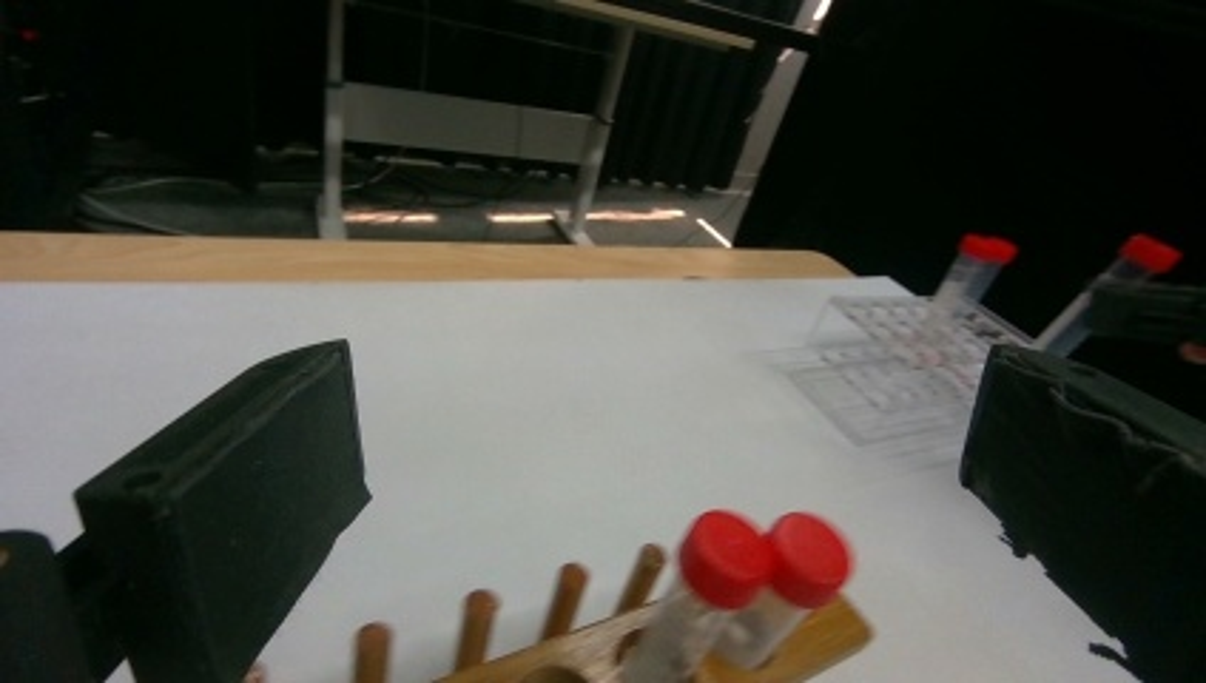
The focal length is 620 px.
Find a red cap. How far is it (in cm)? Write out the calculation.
Pixel: (726, 562)
Edge pixels: (689, 536), (762, 585)
Size in the image = sqrt((762 - 689)^2 + (585 - 536)^2) = 88 px
Actual size: about 1.9 cm
Depth = focal length * actual size / size in the image = 620 * 1.9 / 88 = 13.4 cm
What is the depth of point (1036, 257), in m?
1.040
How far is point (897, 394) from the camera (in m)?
0.441
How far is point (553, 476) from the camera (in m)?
0.326
